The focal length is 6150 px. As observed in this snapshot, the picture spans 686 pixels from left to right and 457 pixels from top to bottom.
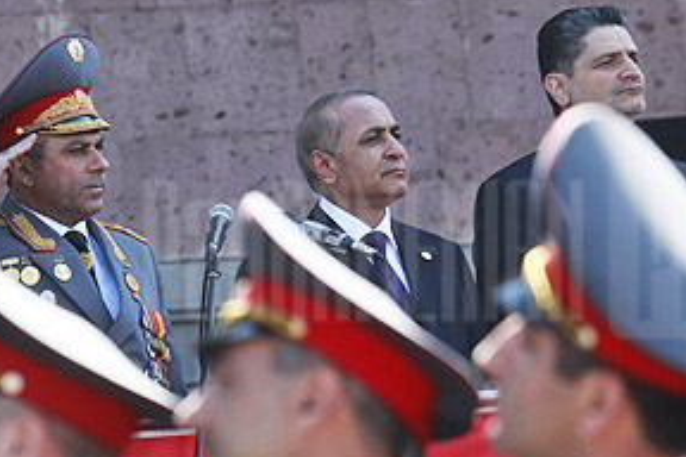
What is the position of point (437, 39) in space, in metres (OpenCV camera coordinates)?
(0.34, -0.69, 22.45)

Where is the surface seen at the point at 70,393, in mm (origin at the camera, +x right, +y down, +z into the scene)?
(-389, 236, 8775)

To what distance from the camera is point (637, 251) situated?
7.60 meters

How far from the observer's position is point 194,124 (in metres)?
21.9

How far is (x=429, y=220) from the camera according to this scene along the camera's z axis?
22.3 metres

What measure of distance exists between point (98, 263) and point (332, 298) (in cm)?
899

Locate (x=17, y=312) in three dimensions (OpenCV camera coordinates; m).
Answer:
(-0.47, 0.12, 8.84)

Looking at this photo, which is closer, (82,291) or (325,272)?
(325,272)

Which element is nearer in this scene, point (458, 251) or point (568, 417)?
point (568, 417)

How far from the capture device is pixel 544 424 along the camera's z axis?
7.76 metres

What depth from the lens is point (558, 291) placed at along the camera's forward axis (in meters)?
7.77

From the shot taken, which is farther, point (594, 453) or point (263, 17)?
point (263, 17)

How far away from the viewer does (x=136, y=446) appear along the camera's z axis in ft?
43.1

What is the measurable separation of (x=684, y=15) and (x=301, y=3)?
1.69 meters

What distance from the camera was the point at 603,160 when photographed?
7664 millimetres

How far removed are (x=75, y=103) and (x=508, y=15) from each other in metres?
5.18

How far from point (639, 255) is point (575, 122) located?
22cm

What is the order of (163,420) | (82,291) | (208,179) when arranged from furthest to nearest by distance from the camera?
(208,179)
(82,291)
(163,420)

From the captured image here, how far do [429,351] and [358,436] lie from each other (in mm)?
187

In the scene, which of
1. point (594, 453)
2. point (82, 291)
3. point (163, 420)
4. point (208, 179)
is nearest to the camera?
point (594, 453)

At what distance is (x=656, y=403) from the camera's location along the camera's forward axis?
7649mm

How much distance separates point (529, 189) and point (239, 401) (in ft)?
24.6

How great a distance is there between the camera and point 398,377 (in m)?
8.43
